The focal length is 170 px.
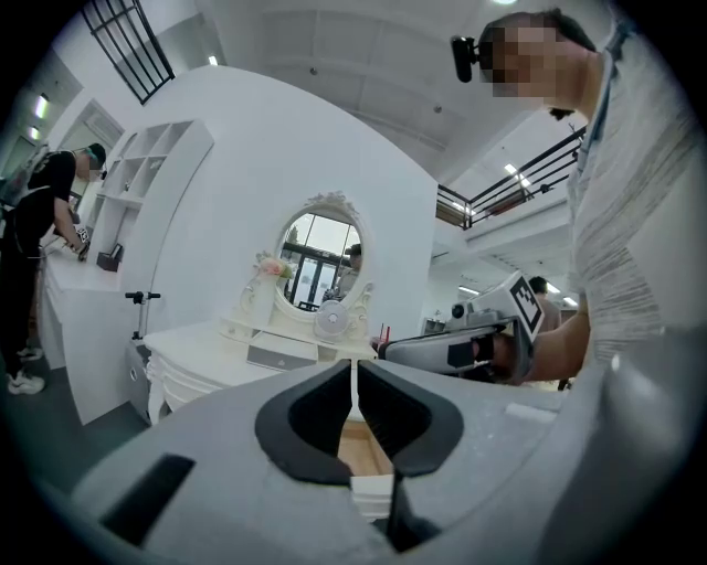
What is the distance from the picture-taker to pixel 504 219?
1.98 metres

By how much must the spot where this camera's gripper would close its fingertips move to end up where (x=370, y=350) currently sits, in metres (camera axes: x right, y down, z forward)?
(0.074, 0.285, 0.637)

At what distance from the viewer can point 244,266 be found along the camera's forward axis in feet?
2.54

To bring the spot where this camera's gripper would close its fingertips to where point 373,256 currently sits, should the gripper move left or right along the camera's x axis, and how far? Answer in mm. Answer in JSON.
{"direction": "right", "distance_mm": 105}

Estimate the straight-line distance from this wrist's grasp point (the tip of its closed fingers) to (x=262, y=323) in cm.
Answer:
71.2

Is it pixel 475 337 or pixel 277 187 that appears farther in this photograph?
pixel 277 187

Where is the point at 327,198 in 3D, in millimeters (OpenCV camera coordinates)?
(-138, -438, 842)

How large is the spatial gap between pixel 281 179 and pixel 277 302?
2.301 feet

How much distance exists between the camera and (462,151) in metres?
3.11

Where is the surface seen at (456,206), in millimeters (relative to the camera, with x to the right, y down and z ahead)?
(2399, -1672, 3322)

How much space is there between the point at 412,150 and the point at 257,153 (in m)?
4.39

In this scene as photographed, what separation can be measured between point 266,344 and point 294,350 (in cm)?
10.0

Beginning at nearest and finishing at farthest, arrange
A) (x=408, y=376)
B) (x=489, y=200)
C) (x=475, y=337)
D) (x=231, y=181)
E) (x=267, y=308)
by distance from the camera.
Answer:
(x=408, y=376) → (x=475, y=337) → (x=267, y=308) → (x=231, y=181) → (x=489, y=200)

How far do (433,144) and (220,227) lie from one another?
5.23 m

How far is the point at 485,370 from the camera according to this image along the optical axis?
141mm

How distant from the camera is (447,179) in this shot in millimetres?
3712

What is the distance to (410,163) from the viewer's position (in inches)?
41.00

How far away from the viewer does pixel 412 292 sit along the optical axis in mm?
944

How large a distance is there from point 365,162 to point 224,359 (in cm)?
125.3

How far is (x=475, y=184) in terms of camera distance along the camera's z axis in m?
3.49

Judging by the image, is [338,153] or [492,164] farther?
[492,164]

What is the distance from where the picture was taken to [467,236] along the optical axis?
2.90 meters

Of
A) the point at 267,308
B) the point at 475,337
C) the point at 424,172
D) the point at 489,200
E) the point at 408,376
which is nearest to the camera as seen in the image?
the point at 408,376

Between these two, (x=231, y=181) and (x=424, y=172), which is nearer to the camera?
(x=231, y=181)

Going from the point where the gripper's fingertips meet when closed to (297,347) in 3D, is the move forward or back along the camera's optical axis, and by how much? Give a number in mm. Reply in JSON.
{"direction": "forward", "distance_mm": 489}

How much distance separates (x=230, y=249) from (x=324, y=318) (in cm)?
63.2

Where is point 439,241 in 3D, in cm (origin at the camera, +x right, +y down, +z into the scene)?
(165.3, -72.9, 295.8)
